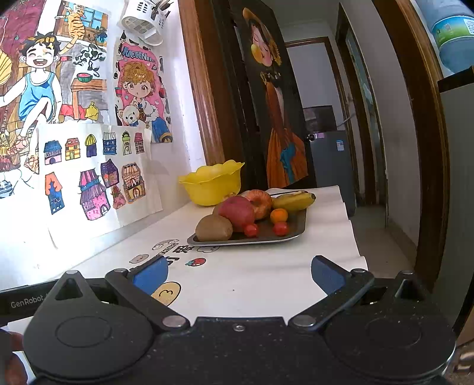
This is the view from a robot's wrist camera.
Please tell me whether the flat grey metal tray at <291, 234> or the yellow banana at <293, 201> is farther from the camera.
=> the yellow banana
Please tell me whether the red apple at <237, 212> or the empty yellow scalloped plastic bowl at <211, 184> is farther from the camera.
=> the empty yellow scalloped plastic bowl
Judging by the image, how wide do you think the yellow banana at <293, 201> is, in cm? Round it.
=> approx. 4 cm
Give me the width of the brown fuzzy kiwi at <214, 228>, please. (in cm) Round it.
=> approx. 7 cm
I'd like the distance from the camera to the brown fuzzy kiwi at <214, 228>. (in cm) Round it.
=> approx. 37 cm
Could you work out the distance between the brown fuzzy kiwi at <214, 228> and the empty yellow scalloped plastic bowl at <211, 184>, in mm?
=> approx. 280 mm
